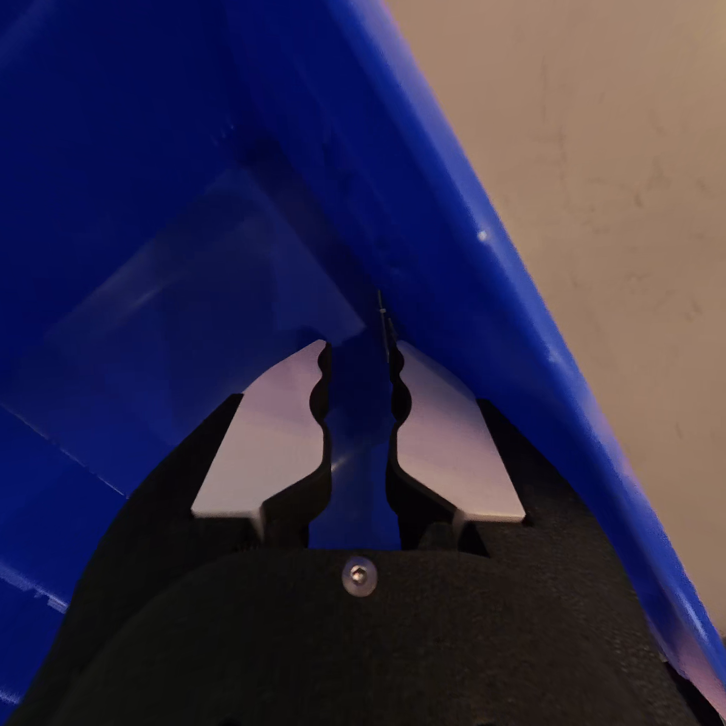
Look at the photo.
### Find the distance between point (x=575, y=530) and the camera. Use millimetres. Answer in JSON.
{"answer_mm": 60}

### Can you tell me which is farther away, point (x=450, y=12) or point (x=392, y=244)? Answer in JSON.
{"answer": "point (x=450, y=12)"}

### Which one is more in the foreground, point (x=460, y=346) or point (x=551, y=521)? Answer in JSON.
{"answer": "point (x=551, y=521)"}

